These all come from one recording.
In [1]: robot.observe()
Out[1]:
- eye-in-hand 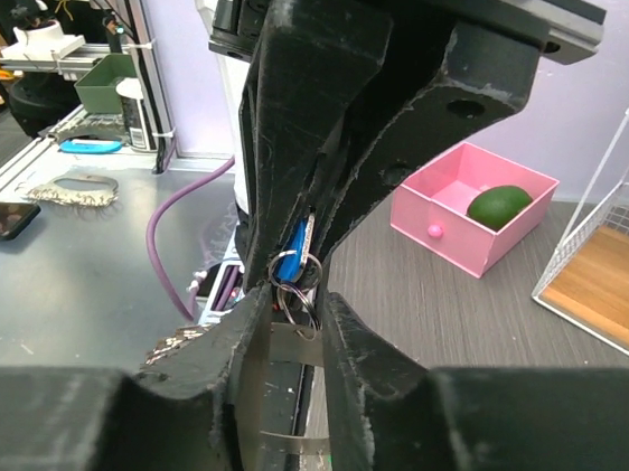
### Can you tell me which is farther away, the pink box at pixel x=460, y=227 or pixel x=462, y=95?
pink box at pixel x=460, y=227

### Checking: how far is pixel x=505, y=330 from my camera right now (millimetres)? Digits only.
498

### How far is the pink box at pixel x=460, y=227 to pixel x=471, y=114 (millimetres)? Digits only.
472

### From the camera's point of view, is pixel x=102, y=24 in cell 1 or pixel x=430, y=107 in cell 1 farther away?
pixel x=102, y=24 in cell 1

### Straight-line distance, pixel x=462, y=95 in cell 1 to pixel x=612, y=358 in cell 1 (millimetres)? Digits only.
504

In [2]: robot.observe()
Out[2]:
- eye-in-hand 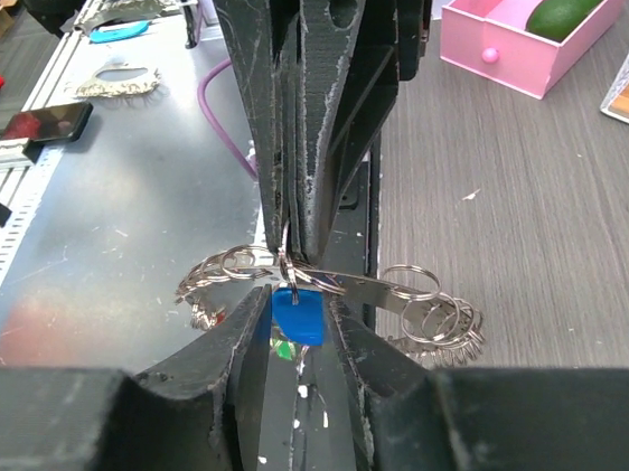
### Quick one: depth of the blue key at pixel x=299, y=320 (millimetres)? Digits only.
156

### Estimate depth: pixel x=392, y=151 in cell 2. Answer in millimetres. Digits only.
538

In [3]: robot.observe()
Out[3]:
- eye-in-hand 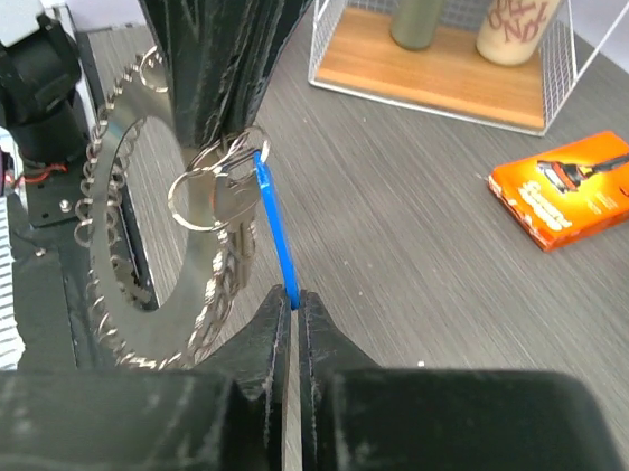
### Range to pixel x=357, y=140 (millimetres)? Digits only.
518

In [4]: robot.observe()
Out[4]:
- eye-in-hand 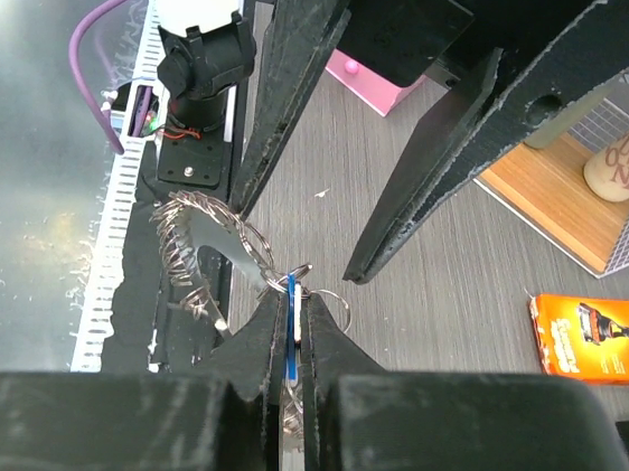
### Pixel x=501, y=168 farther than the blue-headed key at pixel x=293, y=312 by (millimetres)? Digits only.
491

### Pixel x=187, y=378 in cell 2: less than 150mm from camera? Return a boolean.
true

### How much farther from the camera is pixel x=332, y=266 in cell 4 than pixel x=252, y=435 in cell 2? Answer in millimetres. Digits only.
406

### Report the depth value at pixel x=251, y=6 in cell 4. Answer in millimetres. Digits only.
651

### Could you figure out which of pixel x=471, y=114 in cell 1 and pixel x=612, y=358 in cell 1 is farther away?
pixel x=612, y=358 in cell 1

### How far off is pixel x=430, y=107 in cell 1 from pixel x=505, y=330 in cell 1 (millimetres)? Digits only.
465

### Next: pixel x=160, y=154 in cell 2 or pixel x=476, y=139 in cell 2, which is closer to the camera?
pixel x=476, y=139 in cell 2

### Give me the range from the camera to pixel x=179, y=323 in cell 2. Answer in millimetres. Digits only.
467

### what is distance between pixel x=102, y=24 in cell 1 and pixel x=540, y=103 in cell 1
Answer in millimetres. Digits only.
1112

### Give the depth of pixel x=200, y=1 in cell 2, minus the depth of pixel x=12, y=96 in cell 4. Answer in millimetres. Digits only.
236

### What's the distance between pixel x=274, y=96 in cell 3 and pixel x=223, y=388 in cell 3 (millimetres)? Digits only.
546

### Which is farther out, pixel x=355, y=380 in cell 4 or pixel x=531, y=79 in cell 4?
pixel x=531, y=79 in cell 4

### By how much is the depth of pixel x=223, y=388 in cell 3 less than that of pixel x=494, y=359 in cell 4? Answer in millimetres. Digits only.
463

